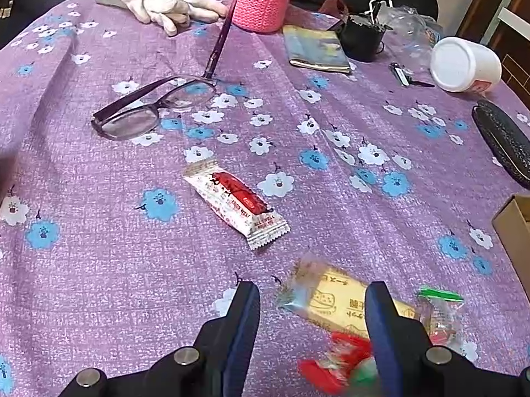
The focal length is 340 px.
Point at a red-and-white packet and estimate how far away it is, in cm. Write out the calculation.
Location: (235, 204)
Edges: (220, 218), (249, 188)
Size in pixels = sqrt((249 - 220)^2 + (218 - 188)^2) = 42 px
Physical size: about 2.7 cm
Depth = focal length * physical size / size in pixels = 340 * 2.7 / 42 = 21.9 cm
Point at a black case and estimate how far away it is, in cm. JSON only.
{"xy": [508, 146], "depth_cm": 37.0}
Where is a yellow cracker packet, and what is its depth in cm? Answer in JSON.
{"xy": [337, 297], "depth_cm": 19.5}
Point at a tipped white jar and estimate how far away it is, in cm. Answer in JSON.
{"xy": [464, 64], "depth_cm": 42.9}
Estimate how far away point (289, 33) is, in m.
0.430
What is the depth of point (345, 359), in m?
0.177
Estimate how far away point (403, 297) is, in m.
0.217
